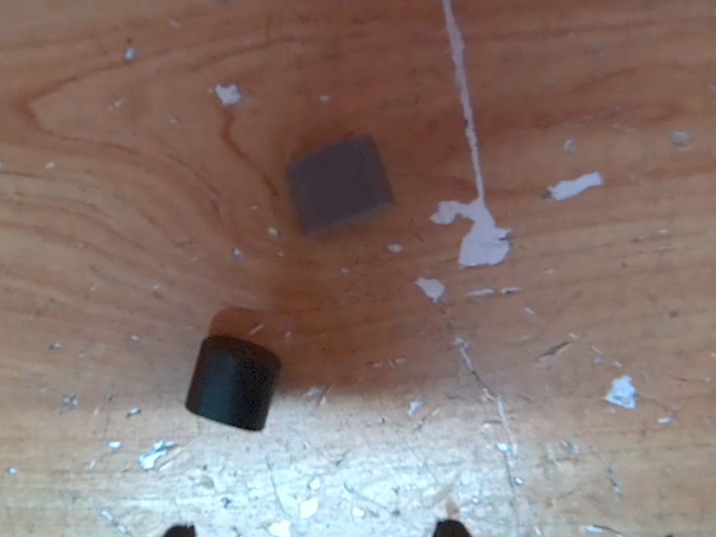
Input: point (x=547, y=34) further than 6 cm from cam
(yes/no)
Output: Yes.
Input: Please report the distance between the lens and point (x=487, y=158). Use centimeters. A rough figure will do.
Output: 12 cm.
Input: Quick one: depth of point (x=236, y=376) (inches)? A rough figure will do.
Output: 5 in.
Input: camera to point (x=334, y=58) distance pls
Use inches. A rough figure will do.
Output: 4 in.
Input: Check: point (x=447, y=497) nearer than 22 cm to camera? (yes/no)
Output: Yes.
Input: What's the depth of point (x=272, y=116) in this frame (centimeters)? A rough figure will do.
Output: 11 cm.
